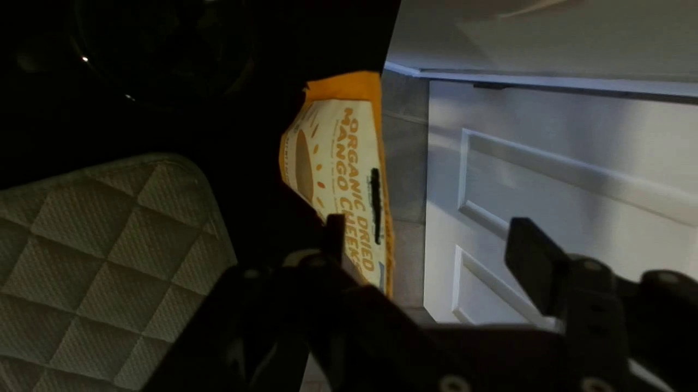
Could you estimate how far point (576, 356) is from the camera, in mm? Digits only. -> 75
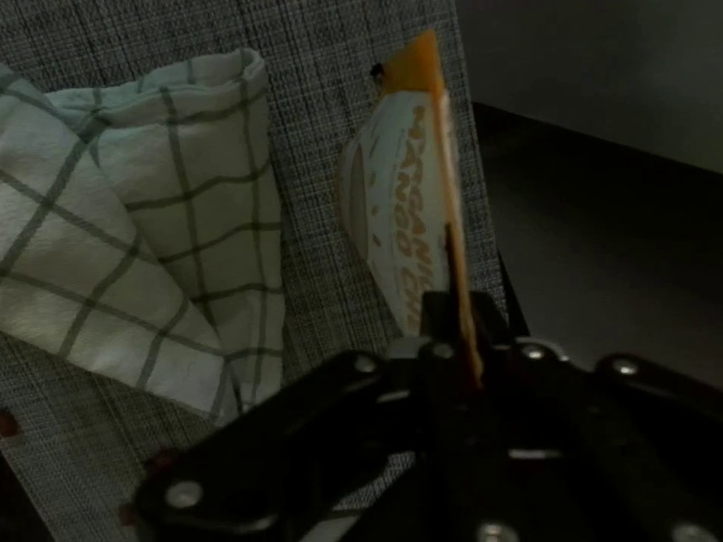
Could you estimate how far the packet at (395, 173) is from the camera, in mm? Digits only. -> 188
